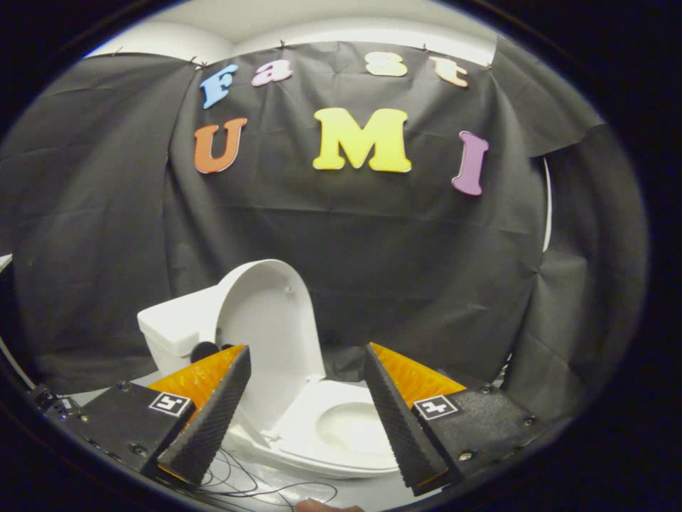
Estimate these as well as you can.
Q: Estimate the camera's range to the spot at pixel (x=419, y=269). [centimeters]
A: The distance from the camera to the spot at pixel (x=419, y=269) is 96.5 centimeters.
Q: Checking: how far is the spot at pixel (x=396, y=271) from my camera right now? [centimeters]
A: The range from the camera to the spot at pixel (x=396, y=271) is 98.4 centimeters.
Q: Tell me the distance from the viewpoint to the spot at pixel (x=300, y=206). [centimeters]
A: From the viewpoint of this photo, the spot at pixel (x=300, y=206) is 95.4 centimeters away.
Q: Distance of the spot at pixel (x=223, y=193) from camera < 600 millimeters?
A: No.
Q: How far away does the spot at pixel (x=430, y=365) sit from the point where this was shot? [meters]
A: The spot at pixel (x=430, y=365) lies at roughly 1.027 meters from the camera.
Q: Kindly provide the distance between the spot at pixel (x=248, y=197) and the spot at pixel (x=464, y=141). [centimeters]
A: From the spot at pixel (x=248, y=197) to the spot at pixel (x=464, y=141) it is 101.7 centimeters.
